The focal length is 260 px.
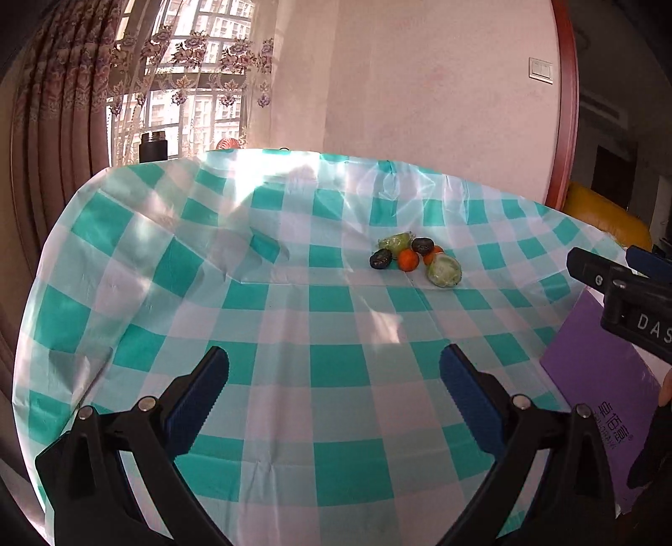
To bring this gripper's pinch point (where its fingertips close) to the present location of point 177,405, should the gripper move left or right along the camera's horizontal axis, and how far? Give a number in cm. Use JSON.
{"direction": "left", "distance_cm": 4.9}

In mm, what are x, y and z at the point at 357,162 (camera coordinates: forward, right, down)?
(451, 42, -213)

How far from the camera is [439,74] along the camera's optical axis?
26.35 inches

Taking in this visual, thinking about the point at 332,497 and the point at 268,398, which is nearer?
the point at 332,497

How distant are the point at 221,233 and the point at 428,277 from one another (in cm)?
31.6

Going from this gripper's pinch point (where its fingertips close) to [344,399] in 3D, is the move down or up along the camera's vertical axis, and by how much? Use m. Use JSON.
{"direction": "down", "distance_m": 0.075}

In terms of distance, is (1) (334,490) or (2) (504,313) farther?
(2) (504,313)

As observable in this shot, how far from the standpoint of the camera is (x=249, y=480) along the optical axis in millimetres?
137

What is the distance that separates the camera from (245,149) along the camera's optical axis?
42.6cm

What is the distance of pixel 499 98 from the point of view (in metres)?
0.574

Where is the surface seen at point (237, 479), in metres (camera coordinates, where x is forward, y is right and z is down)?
(0.135, -0.071, 0.148)

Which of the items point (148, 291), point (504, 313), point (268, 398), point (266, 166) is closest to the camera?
point (268, 398)

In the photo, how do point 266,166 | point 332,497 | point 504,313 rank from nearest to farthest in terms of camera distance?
point 332,497 < point 504,313 < point 266,166

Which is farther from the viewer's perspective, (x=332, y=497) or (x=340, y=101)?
(x=340, y=101)

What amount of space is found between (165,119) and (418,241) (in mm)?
1252

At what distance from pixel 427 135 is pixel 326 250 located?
0.697 metres

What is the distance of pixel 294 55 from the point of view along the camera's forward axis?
2.533 ft

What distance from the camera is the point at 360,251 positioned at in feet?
1.516

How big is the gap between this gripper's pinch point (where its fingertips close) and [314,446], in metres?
0.107

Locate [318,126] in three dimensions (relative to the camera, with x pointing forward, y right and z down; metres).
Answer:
(0.840, -0.057, -0.554)

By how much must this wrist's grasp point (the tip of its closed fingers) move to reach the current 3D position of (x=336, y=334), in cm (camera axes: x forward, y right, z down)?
(15.5, 0.3, 3.0)

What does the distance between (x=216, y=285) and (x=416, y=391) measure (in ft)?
0.895

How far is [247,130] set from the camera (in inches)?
43.93

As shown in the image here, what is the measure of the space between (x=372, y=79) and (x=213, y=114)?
31.46 inches

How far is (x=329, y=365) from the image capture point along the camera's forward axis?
0.247 metres

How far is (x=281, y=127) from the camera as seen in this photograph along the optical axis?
0.967 metres

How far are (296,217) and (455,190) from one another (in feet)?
1.109
